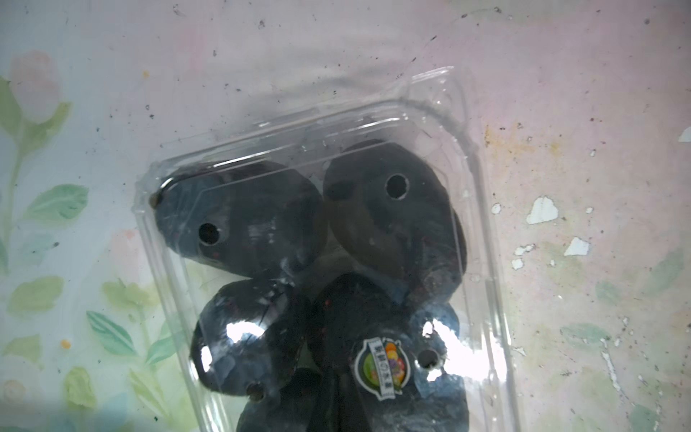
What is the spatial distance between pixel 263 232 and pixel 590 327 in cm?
23.6

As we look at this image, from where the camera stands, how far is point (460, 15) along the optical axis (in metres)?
0.154

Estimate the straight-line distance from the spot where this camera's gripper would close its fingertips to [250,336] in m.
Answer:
0.039

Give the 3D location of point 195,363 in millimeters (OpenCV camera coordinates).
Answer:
(-61, 53, 104)

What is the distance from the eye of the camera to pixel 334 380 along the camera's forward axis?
0.285ft

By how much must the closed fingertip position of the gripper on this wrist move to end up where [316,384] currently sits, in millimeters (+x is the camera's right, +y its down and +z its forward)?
(-10, 16, 18)

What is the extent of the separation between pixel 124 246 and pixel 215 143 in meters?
0.101

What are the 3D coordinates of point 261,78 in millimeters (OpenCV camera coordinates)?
(-52, -97, 163)

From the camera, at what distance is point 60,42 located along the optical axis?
165 millimetres

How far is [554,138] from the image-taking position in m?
0.161

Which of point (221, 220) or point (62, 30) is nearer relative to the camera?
point (221, 220)

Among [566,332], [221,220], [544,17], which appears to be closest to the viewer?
[221,220]

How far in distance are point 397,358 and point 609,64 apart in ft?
0.713

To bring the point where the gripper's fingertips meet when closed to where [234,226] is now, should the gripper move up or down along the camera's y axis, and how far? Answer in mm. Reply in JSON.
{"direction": "up", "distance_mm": 53}

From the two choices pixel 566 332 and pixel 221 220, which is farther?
pixel 566 332

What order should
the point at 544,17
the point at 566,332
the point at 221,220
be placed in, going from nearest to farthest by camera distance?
the point at 221,220
the point at 544,17
the point at 566,332

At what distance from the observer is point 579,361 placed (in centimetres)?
17.8

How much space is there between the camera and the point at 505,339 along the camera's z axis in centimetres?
17.8

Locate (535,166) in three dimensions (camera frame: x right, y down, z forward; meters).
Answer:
(0.134, -0.041, 0.164)

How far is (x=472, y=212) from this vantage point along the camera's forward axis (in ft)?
0.554

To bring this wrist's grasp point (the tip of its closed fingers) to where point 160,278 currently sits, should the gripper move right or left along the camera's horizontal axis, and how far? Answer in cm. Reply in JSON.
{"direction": "left", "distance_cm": 13.4}

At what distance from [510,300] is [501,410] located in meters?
0.082

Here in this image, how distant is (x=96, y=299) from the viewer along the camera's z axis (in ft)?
0.613

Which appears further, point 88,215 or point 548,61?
point 88,215

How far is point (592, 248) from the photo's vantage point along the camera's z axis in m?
0.169

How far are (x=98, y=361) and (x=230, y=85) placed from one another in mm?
225

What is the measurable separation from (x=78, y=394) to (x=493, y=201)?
0.353m
